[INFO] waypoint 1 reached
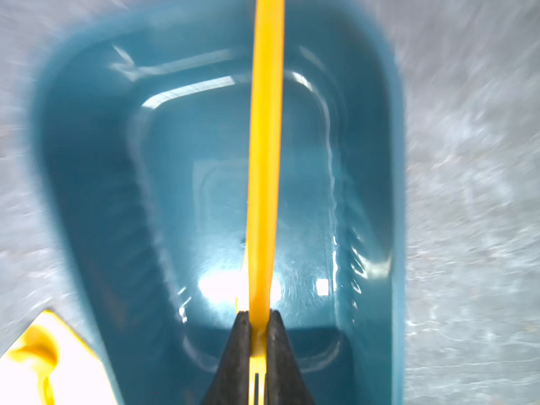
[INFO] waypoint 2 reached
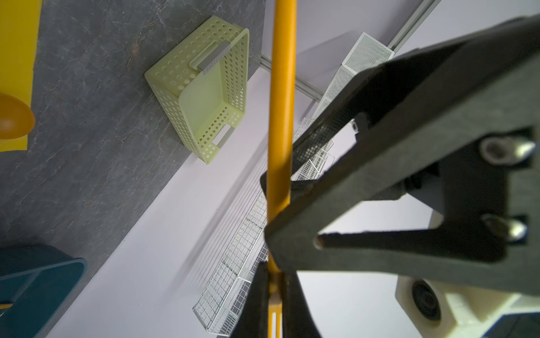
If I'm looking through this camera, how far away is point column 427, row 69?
6.8 centimetres
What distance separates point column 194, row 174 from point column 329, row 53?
59.1 centimetres
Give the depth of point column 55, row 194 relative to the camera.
28.8 centimetres
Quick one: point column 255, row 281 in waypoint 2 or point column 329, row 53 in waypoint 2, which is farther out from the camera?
Point column 329, row 53 in waypoint 2
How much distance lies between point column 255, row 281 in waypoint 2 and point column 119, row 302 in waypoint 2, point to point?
66.7 centimetres
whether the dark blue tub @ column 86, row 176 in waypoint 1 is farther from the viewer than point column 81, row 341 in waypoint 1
No
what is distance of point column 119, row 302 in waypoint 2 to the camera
50.9 centimetres
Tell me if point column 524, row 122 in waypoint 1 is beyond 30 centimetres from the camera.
No
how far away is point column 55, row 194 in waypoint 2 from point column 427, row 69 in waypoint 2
45.2 centimetres
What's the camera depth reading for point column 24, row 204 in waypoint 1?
17.5 centimetres
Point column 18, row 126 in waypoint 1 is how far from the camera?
15.8 centimetres
